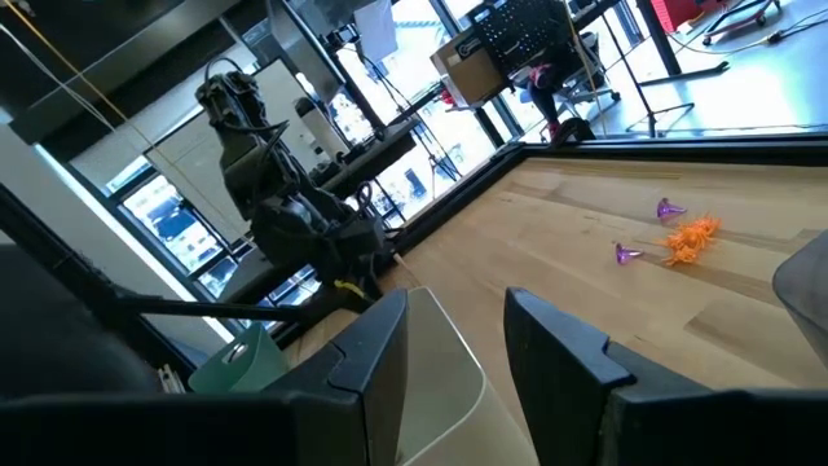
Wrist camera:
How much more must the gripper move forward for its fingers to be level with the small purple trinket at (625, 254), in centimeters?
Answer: 26.3 cm
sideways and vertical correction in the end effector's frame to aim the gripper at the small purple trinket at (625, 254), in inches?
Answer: right: 7.0 in; down: 3.9 in
